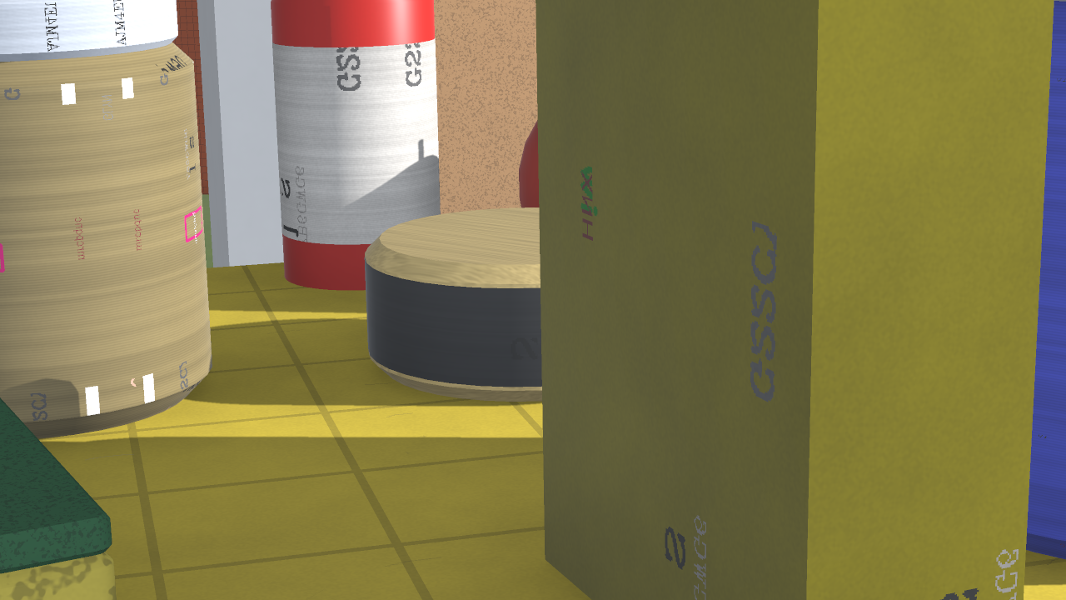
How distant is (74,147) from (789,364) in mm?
215

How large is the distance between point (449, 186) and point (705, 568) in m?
1.557

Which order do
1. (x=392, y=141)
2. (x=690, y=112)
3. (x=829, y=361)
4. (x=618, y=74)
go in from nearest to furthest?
(x=829, y=361)
(x=690, y=112)
(x=618, y=74)
(x=392, y=141)

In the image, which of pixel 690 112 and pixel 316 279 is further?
pixel 316 279

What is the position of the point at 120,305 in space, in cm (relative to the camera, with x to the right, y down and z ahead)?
(-9.7, 0.1, 41.3)

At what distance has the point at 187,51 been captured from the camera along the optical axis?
432.9 cm

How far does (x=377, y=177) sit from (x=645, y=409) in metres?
0.282

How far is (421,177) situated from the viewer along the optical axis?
0.565 meters

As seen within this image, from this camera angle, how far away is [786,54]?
0.234 meters

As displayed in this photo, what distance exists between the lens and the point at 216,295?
559 mm

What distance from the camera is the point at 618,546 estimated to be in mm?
302

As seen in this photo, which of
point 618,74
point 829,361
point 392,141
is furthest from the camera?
point 392,141

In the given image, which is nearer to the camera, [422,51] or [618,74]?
[618,74]

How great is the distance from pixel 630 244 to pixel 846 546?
65 mm

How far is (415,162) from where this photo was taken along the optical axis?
0.561m

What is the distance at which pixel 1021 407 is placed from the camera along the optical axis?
0.253m

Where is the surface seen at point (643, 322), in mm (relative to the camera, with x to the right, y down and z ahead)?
(18, 4, 284)

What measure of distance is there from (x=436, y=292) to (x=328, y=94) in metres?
0.135

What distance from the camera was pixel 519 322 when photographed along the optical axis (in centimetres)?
43.0

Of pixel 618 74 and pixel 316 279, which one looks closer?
pixel 618 74

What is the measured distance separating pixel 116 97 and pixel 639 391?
173mm

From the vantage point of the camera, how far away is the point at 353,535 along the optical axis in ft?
1.153

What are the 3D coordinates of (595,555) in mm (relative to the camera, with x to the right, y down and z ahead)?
(11, 45, 312)
